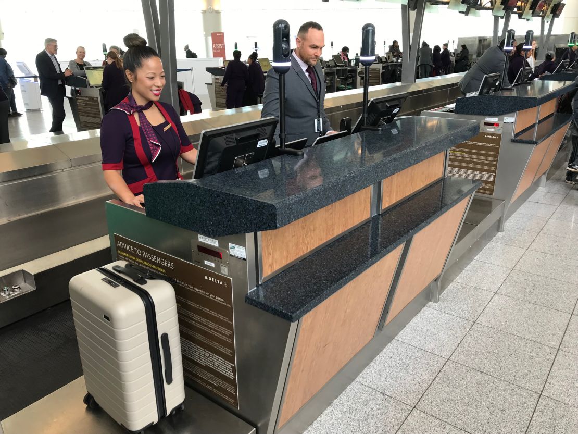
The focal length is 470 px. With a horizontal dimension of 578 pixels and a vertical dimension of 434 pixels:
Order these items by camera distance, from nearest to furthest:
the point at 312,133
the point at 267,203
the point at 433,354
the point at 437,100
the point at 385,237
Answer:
the point at 267,203 < the point at 385,237 < the point at 433,354 < the point at 312,133 < the point at 437,100

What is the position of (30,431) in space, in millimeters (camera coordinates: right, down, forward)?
(-996, 825, 1804)

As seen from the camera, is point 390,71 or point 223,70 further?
point 390,71

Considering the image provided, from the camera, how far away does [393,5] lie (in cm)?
2012

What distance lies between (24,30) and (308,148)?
14.6 metres

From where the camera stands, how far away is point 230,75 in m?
8.52

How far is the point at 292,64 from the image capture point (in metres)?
3.03

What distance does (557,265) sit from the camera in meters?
3.85

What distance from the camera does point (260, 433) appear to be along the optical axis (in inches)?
72.7

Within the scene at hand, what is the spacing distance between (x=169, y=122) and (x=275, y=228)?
46.8 inches

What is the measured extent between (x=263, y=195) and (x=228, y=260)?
303mm

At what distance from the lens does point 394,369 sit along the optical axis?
2590 mm

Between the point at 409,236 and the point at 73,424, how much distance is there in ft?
5.30

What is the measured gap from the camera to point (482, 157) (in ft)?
14.6

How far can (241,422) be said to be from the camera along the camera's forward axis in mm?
1855

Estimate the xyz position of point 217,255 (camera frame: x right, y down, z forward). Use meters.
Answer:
(-0.25, 0.14, 1.66)

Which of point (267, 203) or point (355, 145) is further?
point (355, 145)

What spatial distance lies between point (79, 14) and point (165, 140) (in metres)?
14.9

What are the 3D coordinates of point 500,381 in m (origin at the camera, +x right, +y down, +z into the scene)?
(1.12, 0.87, 2.48)

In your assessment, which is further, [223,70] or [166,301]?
[223,70]

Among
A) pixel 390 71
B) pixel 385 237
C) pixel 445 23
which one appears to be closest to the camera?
pixel 385 237

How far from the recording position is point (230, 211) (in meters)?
1.47

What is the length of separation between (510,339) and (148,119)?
2.44 m
